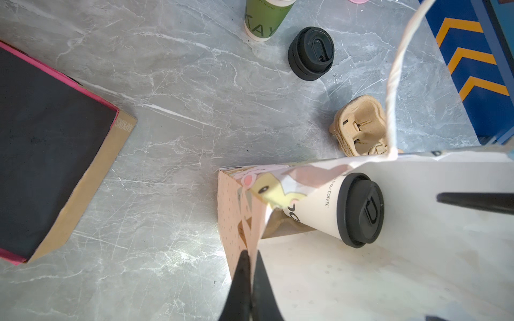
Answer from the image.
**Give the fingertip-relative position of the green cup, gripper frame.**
You'd move 22mm right, 151mm up and 285mm forward.

